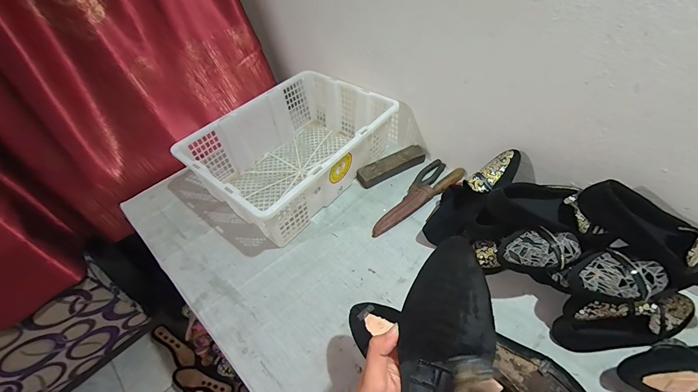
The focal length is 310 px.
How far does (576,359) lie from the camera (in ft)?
1.763

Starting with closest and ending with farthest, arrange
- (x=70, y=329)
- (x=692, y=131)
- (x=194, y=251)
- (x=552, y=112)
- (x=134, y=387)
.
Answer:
(x=692, y=131) → (x=552, y=112) → (x=194, y=251) → (x=70, y=329) → (x=134, y=387)

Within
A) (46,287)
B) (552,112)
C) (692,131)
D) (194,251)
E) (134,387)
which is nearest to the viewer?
(692,131)

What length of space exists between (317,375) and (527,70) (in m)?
0.658

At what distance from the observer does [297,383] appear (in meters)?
0.537

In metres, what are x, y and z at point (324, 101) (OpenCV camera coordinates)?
(-0.078, -0.299, 0.990)

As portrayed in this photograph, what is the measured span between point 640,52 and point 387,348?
0.545 metres

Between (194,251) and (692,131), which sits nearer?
(692,131)

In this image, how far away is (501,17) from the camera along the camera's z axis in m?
0.548

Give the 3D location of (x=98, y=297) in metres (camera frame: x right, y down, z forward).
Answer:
(-0.781, 0.317, 0.980)

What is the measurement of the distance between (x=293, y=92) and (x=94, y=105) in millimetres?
511

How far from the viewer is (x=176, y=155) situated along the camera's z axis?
75.4cm

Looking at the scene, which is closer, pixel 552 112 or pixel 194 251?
pixel 552 112

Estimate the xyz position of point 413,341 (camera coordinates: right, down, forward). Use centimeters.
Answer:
(5.5, 12.5, 27.0)

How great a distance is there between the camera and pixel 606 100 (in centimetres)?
51.9

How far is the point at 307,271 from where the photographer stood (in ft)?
2.256

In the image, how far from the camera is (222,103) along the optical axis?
104.0 centimetres

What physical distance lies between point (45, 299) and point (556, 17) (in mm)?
1305

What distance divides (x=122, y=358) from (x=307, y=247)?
1130mm

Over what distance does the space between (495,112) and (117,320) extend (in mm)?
1329

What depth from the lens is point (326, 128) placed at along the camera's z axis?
1033 mm

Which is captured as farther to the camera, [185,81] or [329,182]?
[185,81]

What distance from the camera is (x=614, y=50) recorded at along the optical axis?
1.545ft
